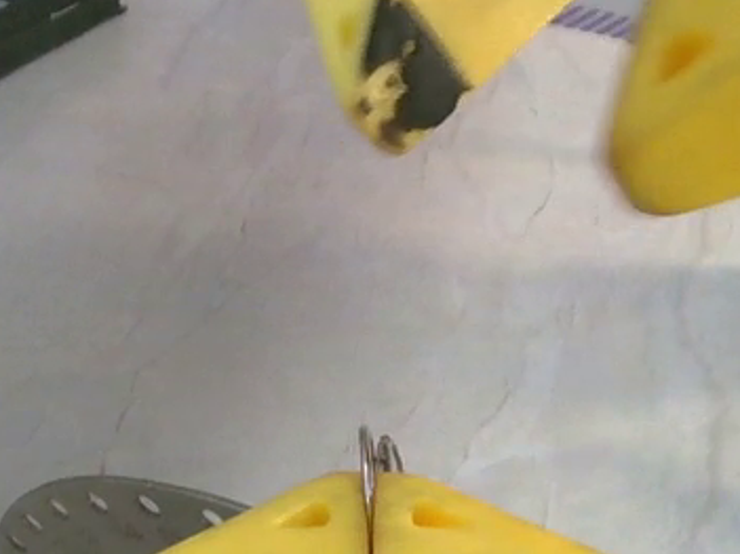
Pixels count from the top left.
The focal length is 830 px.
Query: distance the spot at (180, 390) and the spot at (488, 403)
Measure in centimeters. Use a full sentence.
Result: A straight line from the spot at (180, 390) to the spot at (488, 403) would be 11.6 centimeters long.
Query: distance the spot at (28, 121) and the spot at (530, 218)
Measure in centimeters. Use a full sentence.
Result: A straight line from the spot at (28, 121) to the spot at (530, 218) would be 26.6 centimeters long.
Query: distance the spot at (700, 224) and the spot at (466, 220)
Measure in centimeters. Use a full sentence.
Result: A straight line from the spot at (700, 224) to the spot at (466, 220) would be 12.3 centimeters long.
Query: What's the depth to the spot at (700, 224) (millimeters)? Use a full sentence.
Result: The spot at (700, 224) lies at roughly 423 millimeters from the camera.
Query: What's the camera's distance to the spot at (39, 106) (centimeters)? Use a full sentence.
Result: The z-distance from the camera to the spot at (39, 106) is 44.1 centimeters.
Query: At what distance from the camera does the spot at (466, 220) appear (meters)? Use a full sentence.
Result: The spot at (466, 220) appears at a camera distance of 0.406 meters.
